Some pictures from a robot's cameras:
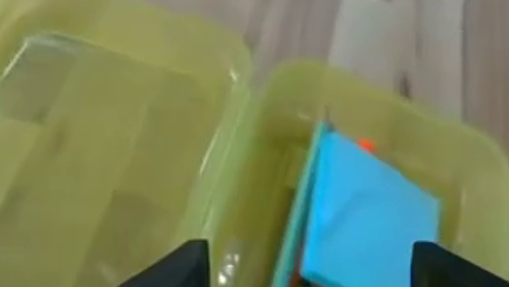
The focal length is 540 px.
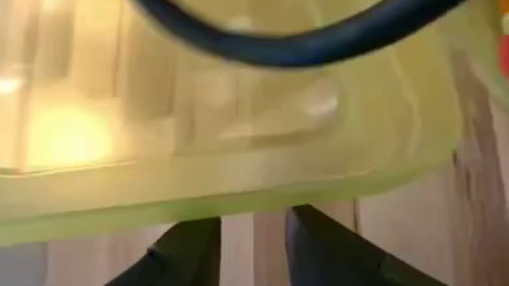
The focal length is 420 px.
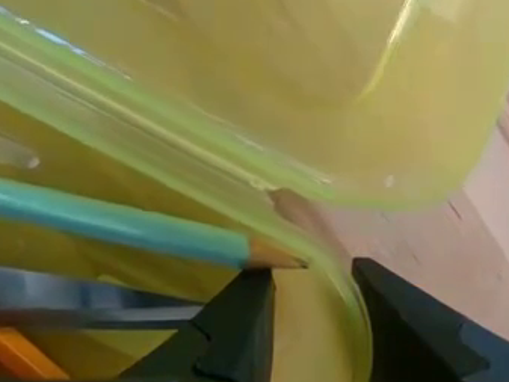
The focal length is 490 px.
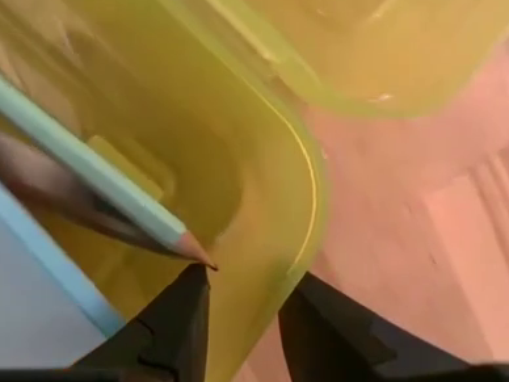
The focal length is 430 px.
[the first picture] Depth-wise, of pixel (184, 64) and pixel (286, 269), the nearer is pixel (286, 269).
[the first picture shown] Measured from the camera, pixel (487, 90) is 35.0cm away.
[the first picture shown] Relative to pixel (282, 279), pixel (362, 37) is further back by 10.0cm.
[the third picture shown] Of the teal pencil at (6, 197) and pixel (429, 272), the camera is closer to the teal pencil at (6, 197).
